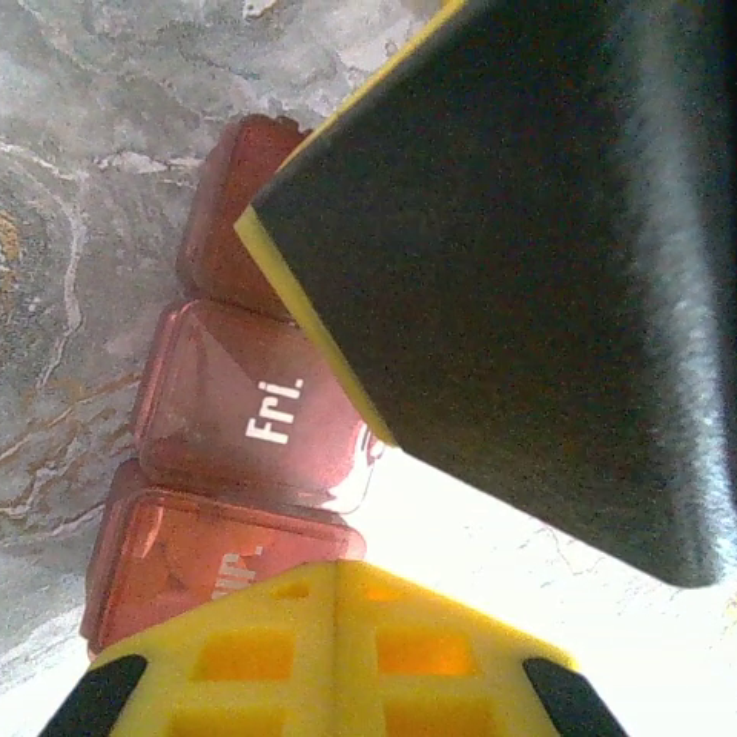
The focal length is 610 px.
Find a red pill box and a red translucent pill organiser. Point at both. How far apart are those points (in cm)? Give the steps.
Red pill box: pixel (244, 413), depth ~ 9.2 cm
Red translucent pill organiser: pixel (217, 267), depth ~ 8.8 cm
Difference across the image ~ 2.2 cm
Depth difference = 9.2 - 8.8 = 0.4 cm
Straight-line distance = sqrt(difference across the image**2 + depth difference**2) = sqrt(2.2**2 + 0.4**2) = 2.2 cm
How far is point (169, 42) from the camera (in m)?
0.103
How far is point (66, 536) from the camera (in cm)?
10.5
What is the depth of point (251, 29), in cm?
10.9
